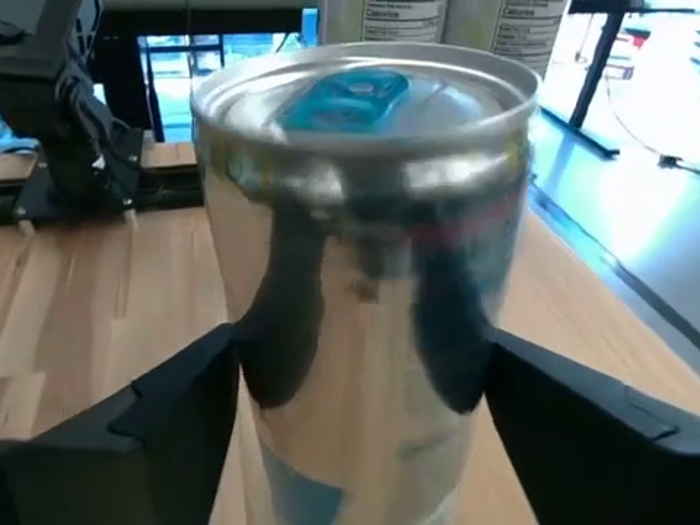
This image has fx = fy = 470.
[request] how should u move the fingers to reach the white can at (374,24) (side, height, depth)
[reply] 8 mm to the right; 79 mm up; 117 mm forward
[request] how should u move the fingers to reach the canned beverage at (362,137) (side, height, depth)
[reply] 6 mm to the left; 49 mm up; 32 mm back
